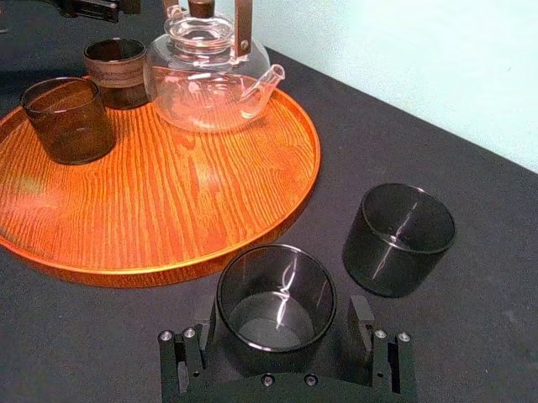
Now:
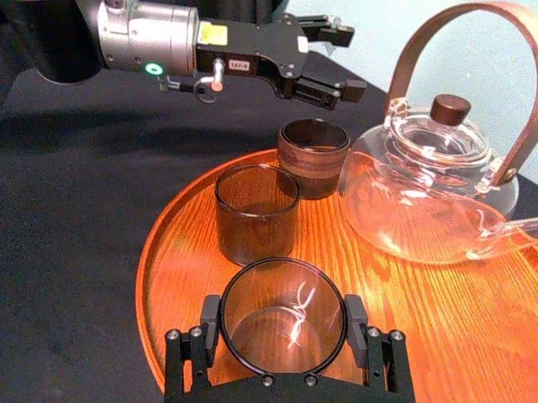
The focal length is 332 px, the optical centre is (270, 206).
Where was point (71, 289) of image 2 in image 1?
out of view
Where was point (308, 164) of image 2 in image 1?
[115, 75]
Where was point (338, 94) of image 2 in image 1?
[114, 6]
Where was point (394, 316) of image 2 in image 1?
[196, 169]
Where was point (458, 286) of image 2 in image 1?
[244, 141]
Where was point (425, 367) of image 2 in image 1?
[217, 190]
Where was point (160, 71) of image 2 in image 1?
out of view
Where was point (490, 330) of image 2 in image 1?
[263, 161]
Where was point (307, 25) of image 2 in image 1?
out of view
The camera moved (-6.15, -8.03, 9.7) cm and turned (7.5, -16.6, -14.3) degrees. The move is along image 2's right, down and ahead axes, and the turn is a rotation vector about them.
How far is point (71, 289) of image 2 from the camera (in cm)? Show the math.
Match in image 1: out of view, so can't triangulate
Depth: about 25.3 cm
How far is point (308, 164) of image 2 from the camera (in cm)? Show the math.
Match in image 1: (115, 75)
Lens distortion: small
With the camera's turn undone = (115, 75) rotated by (-7.5, 16.6, 14.3) degrees = (251, 111)
Parallax in x = 251 - 308 = -57 px
Pixels from centre = 251 - 270 = -19 px
Depth = (focal length * move right - pixels from centre * move ahead) / parallax = (332 * (-6.15) - (-19) * 9.7) / (-57) = (-2041.8 - (-184.3)) / (-57) = -1857.5 / (-57) = 32.6 cm
